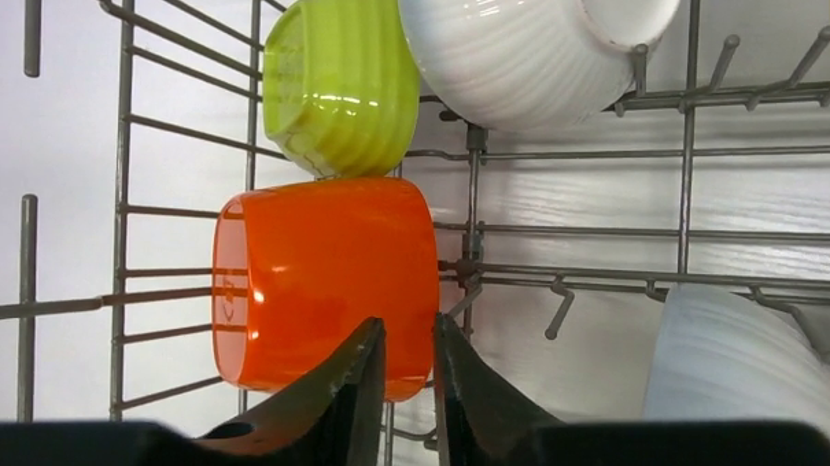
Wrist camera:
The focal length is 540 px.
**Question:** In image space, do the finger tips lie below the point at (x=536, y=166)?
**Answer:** yes

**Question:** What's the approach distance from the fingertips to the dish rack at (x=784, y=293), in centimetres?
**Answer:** 7.1

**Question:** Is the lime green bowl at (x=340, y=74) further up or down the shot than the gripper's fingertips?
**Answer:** up

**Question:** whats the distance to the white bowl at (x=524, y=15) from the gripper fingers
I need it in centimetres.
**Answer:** 11.4

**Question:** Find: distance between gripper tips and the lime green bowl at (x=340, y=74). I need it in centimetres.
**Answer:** 14.1

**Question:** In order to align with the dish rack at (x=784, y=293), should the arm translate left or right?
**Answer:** right

